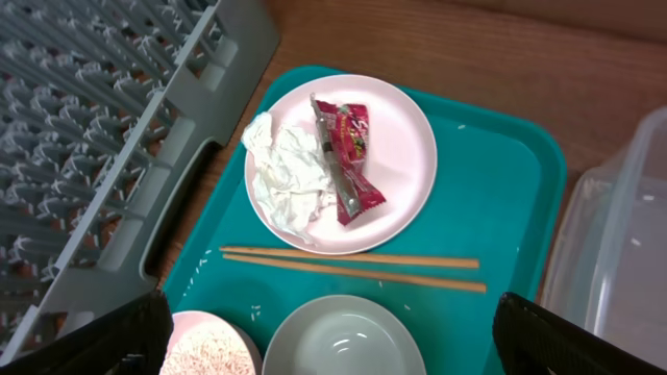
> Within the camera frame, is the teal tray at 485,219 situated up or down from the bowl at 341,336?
up
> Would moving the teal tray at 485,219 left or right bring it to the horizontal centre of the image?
left
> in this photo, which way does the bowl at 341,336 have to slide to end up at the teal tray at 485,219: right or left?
right
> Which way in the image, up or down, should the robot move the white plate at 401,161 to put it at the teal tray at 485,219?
down
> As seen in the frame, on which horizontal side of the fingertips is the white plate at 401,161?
right
